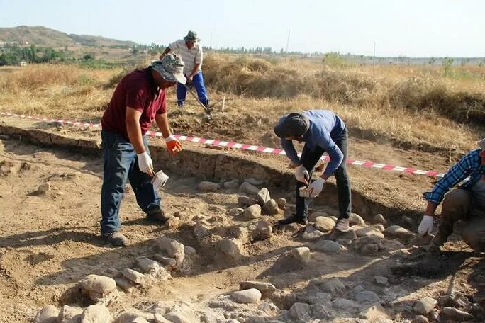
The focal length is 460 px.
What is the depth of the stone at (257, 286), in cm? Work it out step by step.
Edge pixels: (239, 284), (276, 288)
Actual span: about 26.3 cm
Apparent span = sqrt((276 - 239)^2 + (288 - 284)^2) = 37 px
Distance from the camera = focal length * actual span / apparent span = 460 * 26.3 / 37 = 327.0 cm
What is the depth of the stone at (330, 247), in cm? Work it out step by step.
Edge pixels: (313, 248), (347, 248)
Actual span: about 28.8 cm
Apparent span = 347 - 313 = 34 px
Distance from the camera = focal length * actual span / apparent span = 460 * 28.8 / 34 = 389.6 cm
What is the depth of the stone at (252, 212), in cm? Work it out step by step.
Edge pixels: (243, 212), (261, 211)
Actual span: about 17.9 cm
Apparent span = sqrt((261 - 243)^2 + (212 - 211)^2) = 18 px
Distance from the camera = focal length * actual span / apparent span = 460 * 17.9 / 18 = 457.4 cm
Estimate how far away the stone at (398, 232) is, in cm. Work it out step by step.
Edge pixels: (384, 232), (412, 233)
Actual span: about 26.1 cm
Apparent span = sqrt((412 - 384)^2 + (233 - 232)^2) = 28 px
Distance from the camera = focal length * actual span / apparent span = 460 * 26.1 / 28 = 428.8 cm
